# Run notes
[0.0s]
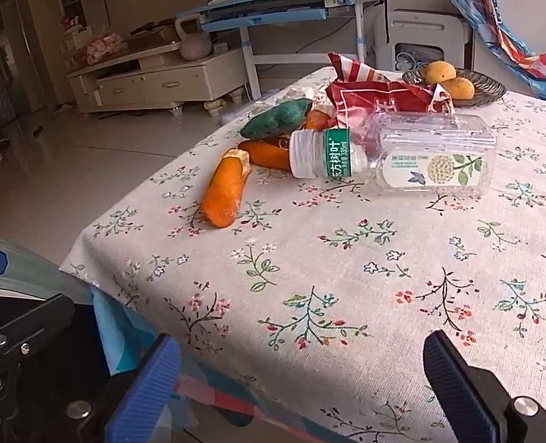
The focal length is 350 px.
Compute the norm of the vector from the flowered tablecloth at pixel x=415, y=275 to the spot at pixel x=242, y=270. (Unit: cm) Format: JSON {"answer_cm": 10.8}
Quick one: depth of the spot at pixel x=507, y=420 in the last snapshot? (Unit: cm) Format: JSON {"answer_cm": 5.8}
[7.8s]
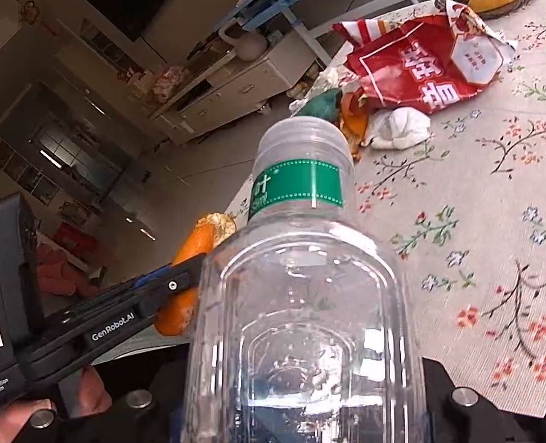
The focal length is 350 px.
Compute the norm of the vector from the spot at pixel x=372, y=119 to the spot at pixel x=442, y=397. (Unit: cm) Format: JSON {"answer_cm": 23.1}
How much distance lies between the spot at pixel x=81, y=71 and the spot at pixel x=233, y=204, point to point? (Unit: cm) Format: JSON {"answer_cm": 418.8}
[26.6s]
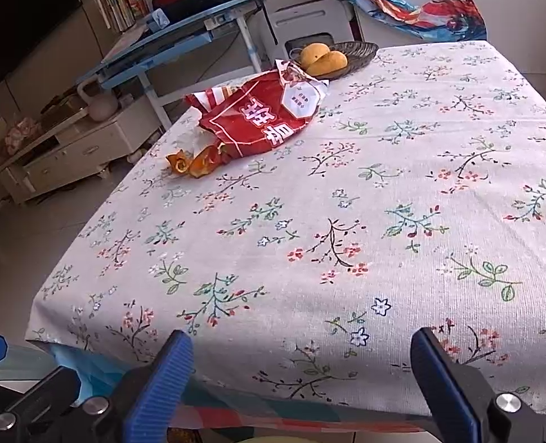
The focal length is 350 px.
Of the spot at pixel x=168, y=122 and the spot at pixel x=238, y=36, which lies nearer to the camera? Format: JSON {"answer": "spot at pixel x=238, y=36"}
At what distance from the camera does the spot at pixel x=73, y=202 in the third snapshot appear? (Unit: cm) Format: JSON {"answer_cm": 181.7}
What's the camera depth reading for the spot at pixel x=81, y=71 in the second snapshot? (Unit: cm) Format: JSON {"answer_cm": 340.6}
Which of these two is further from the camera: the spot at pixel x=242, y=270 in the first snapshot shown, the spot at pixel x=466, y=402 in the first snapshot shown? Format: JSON {"answer": "spot at pixel x=242, y=270 in the first snapshot shown"}
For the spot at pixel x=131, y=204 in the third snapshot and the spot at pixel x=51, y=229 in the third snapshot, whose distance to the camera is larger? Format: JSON {"answer": "spot at pixel x=51, y=229 in the third snapshot"}
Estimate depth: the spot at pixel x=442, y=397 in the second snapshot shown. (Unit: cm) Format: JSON {"answer_cm": 7.1}
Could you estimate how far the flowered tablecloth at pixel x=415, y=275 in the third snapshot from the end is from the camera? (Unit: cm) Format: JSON {"answer_cm": 19.4}
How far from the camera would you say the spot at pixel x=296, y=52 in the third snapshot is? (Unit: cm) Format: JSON {"answer_cm": 128.9}
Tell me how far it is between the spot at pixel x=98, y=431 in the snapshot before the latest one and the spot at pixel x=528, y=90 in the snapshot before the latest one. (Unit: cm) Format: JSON {"answer_cm": 29.1}
